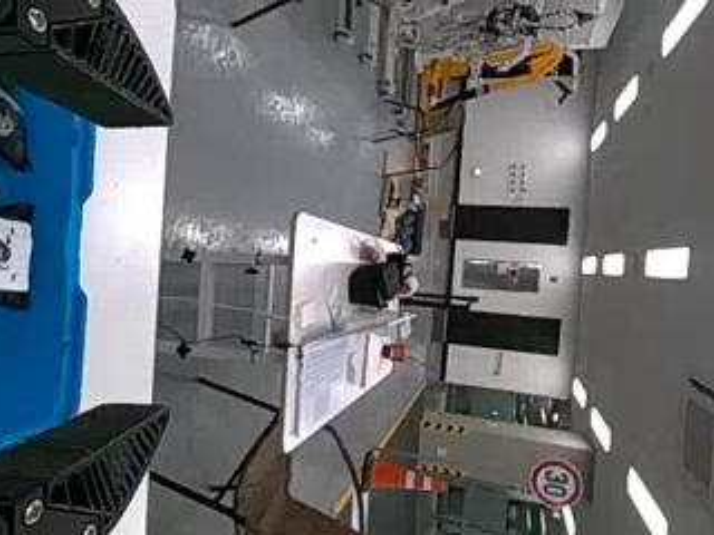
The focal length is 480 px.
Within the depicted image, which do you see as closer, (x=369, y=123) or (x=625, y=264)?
(x=369, y=123)

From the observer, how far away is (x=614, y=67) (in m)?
7.24

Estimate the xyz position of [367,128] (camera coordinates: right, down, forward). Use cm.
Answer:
(8.1, -115.0, 397.3)

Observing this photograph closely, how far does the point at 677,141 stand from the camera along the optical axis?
4802 mm

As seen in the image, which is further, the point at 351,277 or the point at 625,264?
the point at 625,264

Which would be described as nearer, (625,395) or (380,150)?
(380,150)

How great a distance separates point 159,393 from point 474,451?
6.90 meters

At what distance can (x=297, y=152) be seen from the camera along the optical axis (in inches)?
109.63

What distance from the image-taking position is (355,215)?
3927 millimetres

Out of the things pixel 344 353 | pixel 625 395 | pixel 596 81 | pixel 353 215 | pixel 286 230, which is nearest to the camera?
pixel 344 353

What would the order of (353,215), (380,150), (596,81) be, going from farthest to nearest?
(596,81), (380,150), (353,215)

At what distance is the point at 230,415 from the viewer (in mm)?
2283

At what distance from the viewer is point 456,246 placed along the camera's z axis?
9309 millimetres

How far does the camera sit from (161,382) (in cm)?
179.5

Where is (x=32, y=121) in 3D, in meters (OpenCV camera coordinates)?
(-0.277, -0.125, 0.404)

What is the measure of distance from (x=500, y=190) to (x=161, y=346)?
26.069ft

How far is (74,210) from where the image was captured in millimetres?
405

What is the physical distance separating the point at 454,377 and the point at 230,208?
8.46 m

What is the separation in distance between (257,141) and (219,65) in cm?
42.1

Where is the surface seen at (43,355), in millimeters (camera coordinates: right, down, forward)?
(-266, 75, 403)

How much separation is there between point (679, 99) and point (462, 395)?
6.66m

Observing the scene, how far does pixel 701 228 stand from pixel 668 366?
4.393 feet

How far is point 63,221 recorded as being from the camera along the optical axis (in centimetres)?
40.1
